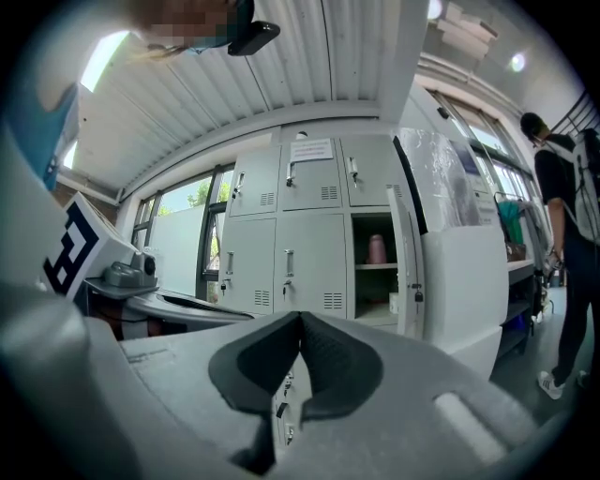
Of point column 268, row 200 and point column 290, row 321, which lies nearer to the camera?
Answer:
Point column 290, row 321
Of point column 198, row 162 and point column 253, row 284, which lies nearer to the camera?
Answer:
Point column 253, row 284
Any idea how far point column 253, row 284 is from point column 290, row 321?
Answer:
53.6 centimetres
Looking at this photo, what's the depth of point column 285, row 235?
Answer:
59.7 centimetres
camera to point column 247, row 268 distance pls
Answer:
59.9 centimetres
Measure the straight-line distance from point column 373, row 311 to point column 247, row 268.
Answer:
59.2 centimetres
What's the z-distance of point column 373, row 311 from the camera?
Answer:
54.5 centimetres
